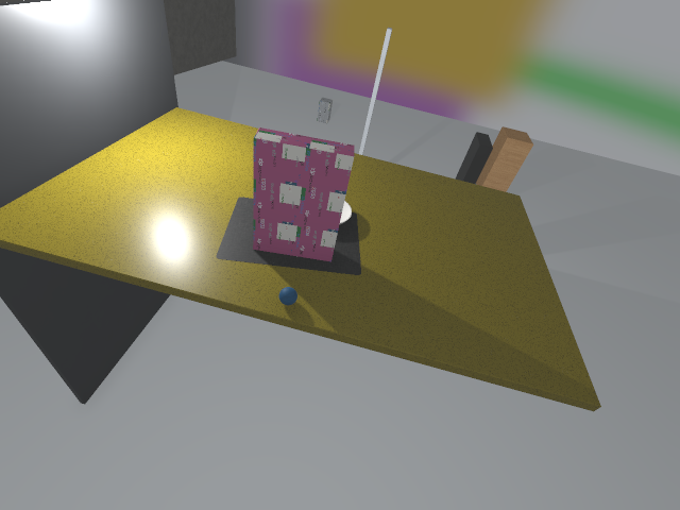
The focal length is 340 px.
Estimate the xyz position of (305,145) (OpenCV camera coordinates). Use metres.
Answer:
(-0.074, -0.235, 0.733)

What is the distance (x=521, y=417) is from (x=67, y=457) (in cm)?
196.7

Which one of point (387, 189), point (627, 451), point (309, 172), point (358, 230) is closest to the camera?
point (309, 172)

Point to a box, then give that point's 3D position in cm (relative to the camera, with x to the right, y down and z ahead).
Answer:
[299, 193], at (-9.6, -14.3, 80.3)

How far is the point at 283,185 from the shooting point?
0.790 metres

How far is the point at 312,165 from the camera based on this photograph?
752mm

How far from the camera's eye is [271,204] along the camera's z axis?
82.7 centimetres

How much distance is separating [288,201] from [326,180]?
0.363ft

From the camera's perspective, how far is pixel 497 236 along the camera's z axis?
118.5 cm

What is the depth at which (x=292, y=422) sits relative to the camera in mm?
1502

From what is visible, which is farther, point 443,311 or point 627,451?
point 627,451

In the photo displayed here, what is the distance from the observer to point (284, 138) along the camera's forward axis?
2.421 feet

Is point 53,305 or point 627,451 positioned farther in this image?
point 627,451

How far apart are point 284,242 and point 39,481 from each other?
50.07 inches

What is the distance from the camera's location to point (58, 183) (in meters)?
0.990

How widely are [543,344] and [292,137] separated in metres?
0.789

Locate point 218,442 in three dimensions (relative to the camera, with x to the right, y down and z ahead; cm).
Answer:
(-49.6, 76.4, 139.5)

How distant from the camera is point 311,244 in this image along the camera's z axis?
907 mm
